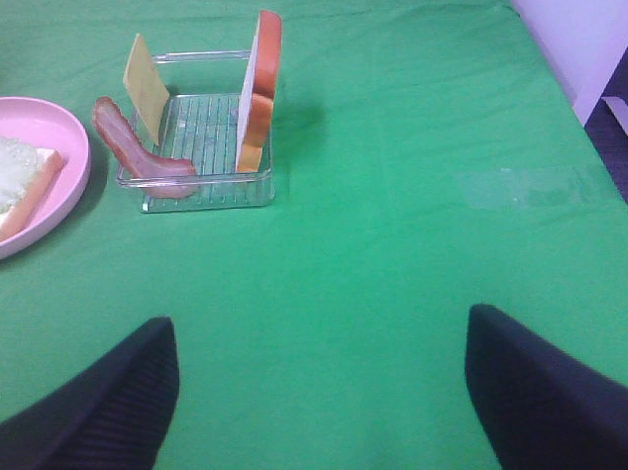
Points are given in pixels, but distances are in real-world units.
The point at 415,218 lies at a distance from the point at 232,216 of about 16.7 cm.
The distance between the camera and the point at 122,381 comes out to 9.0 cm.
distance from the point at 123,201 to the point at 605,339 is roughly 42.0 cm
